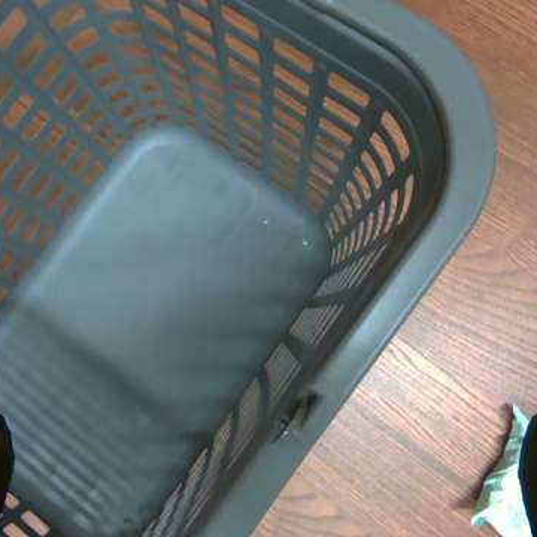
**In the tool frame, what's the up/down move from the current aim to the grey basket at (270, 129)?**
0.8 cm up in the wrist view.

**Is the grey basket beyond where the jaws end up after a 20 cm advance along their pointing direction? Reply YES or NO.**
YES.

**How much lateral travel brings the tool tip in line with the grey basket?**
1.0 cm to the right.

